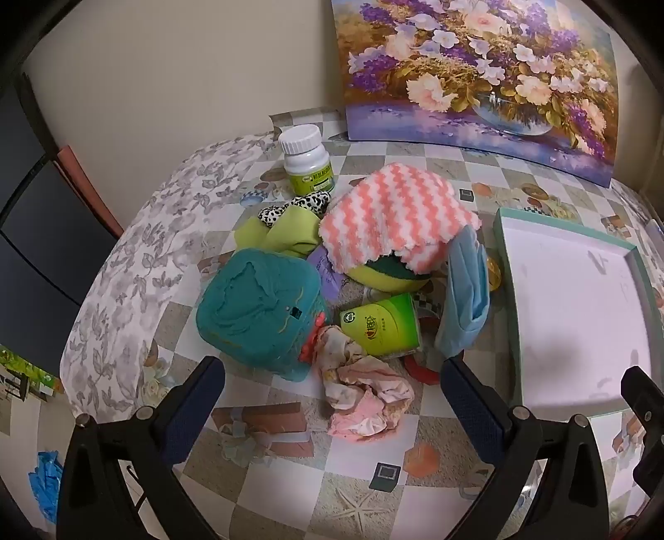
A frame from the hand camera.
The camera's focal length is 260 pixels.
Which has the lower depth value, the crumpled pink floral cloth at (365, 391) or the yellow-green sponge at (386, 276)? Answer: the crumpled pink floral cloth
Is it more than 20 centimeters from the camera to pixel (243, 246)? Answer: yes
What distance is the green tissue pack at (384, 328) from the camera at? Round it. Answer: 19 centimeters
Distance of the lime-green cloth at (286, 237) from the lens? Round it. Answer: 25 centimeters
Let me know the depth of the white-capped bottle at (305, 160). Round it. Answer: 27 centimeters
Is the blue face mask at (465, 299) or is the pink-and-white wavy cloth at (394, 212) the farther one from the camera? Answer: the pink-and-white wavy cloth
